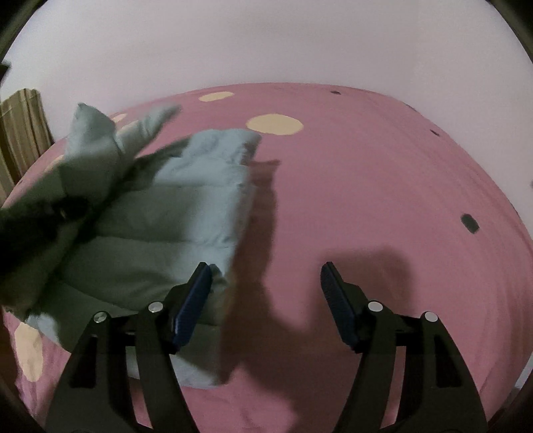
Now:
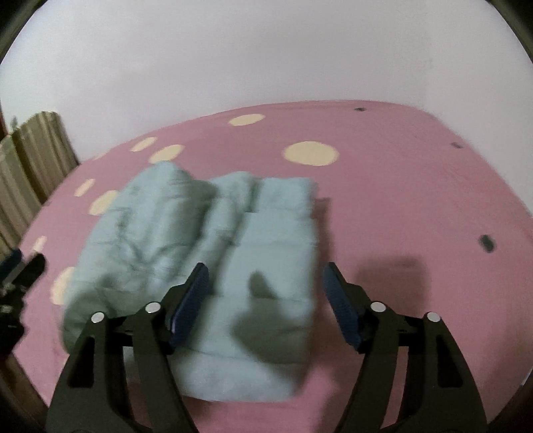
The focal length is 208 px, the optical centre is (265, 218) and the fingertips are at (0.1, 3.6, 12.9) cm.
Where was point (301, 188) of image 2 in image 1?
[240, 137]
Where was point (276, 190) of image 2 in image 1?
[213, 140]
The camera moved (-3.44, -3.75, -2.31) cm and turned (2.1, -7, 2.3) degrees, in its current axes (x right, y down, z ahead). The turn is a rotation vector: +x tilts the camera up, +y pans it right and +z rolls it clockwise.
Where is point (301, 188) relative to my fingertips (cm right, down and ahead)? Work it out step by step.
Same point in image 1: (240, 137)
Lens distortion: small
Without the rotation = (240, 137) rotated by (-2.1, 7, -2.3) degrees = (263, 147)
Disparity in y = 147 - 188 = -41 px
Pixels from centre = 147 - 218 = -71 px
Depth = (focal length * move down - pixels from centre * move ahead) / disparity = (208 * (-3.75) - (-71) * (-2.31)) / (-41) = (-780 - 164.01) / (-41) = -944.01 / (-41) = 23.0 cm
Right of the camera = (x - centre x) * depth / focal length = (301 - 265) * 23.0 / 208 = 4.0 cm
Down from the camera = (y - centre y) * depth / focal length = (188 - 218) * 23.0 / 208 = -3.3 cm
Offset = (right, down, depth) - fingertips = (4.0, -3.3, 23.0) - (0.1, 3.6, 12.9) = (3.9, -6.9, 10.1) cm
Would the fingertips close on that exact spot? no
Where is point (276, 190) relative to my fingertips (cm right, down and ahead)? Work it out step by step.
Same point in image 1: (213, 140)
Lens distortion: too large to triangulate
Depth ~ 22.8 cm
Right of the camera = (x - centre x) * depth / focal length = (276 - 265) * 22.8 / 208 = 1.2 cm
Down from the camera = (y - centre y) * depth / focal length = (190 - 218) * 22.8 / 208 = -3.1 cm
Offset = (right, down, depth) - fingertips = (1.2, -3.1, 22.8) - (0.1, 3.6, 12.9) = (1.1, -6.7, 9.9) cm
Would the fingertips close on that exact spot? no
